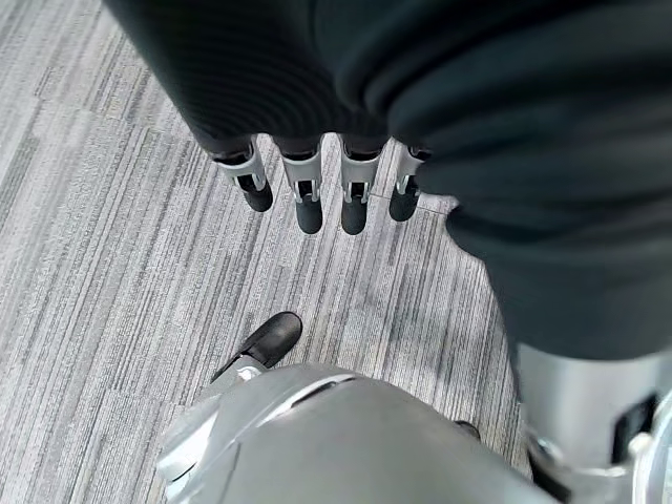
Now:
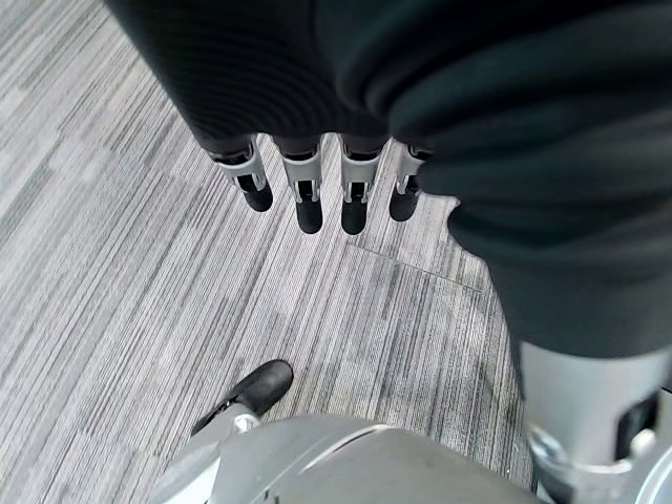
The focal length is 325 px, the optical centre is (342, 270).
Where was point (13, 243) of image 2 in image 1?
[14, 217]
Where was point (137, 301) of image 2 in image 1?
[142, 265]
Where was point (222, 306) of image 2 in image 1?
[225, 263]
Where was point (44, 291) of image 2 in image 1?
[52, 261]
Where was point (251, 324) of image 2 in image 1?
[256, 280]
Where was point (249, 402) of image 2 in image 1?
[261, 353]
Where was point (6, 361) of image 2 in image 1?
[30, 330]
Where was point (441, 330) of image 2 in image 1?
[451, 271]
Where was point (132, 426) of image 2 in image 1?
[156, 380]
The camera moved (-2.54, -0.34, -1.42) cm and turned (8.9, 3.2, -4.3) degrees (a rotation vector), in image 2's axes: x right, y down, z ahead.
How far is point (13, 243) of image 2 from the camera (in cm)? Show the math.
In image 1: (14, 217)
Lens distortion: small
Corrected for the turn = (14, 217) rotated by (-8.9, -3.2, 4.3) degrees = (-14, 240)
Disparity in x = -14 - 13 = -27 px
Pixels from centre = -14 - 342 = -356 px
Depth = (focal length * move right - pixels from centre * move ahead) / disparity = (325 * (-2.54) - (-356) * (-1.42)) / (-27) = (-825.5 - 505.52) / (-27) = -1331.02 / (-27) = 49.3 cm
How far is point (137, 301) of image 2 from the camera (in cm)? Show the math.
In image 1: (142, 265)
Lens distortion: small
Corrected for the turn = (142, 265) rotated by (-8.9, -3.2, 4.3) degrees = (114, 300)
Disparity in x = 114 - 137 = -23 px
Pixels from centre = 114 - 342 = -228 px
Depth = (focal length * move right - pixels from centre * move ahead) / disparity = (325 * (-2.54) - (-228) * (-1.42)) / (-23) = (-825.5 - 323.76) / (-23) = -1149.26 / (-23) = 50.0 cm
